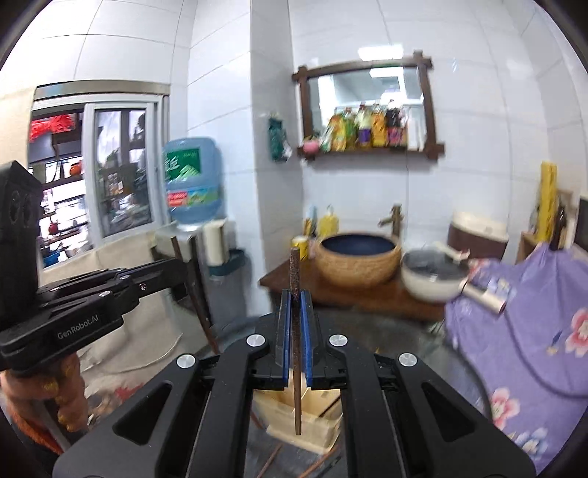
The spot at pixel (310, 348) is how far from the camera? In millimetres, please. The camera is 76mm from the spot at pixel (310, 348).
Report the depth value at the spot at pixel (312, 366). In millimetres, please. Roughly 69mm.
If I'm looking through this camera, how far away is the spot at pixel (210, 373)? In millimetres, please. Roughly 66mm.
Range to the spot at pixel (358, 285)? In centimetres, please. 83.5cm.
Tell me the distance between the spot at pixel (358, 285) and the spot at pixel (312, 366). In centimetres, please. 81.6cm or so.
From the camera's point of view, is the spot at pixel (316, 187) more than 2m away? No
